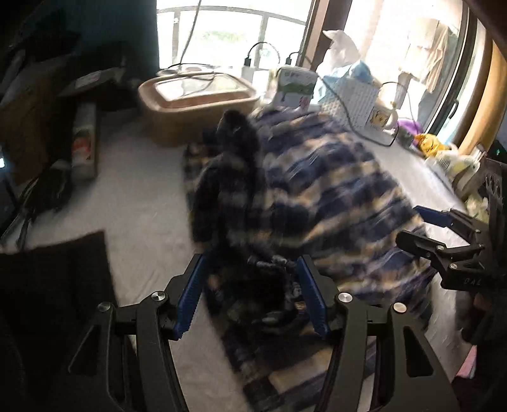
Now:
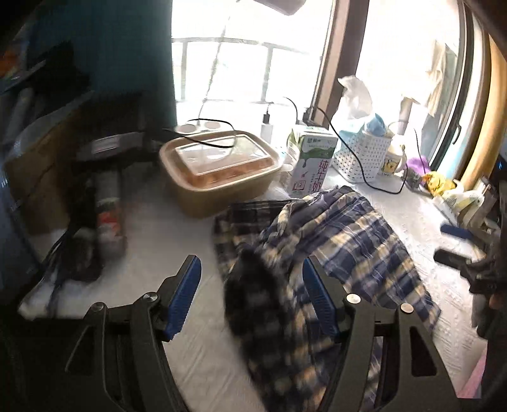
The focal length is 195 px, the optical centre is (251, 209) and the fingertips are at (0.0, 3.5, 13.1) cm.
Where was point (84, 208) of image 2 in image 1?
[63, 144]
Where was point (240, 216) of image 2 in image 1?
[211, 140]
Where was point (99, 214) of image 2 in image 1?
[74, 141]
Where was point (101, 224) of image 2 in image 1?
[75, 150]
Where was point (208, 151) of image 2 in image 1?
[185, 85]
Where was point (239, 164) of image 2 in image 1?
[214, 94]
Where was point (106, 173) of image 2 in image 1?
[84, 104]
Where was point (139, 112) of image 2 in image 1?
[122, 56]
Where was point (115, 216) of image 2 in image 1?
[88, 141]
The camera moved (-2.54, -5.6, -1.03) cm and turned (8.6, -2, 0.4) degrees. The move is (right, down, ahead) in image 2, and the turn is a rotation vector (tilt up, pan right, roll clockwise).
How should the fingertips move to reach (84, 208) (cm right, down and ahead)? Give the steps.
Match in image 1: (63, 144)
Lens distortion: too large to triangulate
Estimated depth ≈ 17.2 cm
Right of the camera ≈ -20.3 cm
Down from the camera ≈ -0.1 cm
Offset = (right, down, depth) - fingertips = (-20.3, -0.1, 17.2) - (0.0, 3.5, 13.1) = (-20.3, -3.6, 4.1) cm
Between the fingers? no
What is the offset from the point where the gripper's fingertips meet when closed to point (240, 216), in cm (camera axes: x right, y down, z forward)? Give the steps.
Match in image 1: (211, 140)
Lens distortion: too large to triangulate
Estimated depth ≈ 23.7 cm
Right of the camera ≈ -1.3 cm
Down from the camera ≈ 1.0 cm
Offset = (right, down, depth) - fingertips = (-1.3, 1.0, 23.7) - (0.0, 3.5, 13.1) = (-1.3, -2.5, 10.6) cm
Between the fingers? no
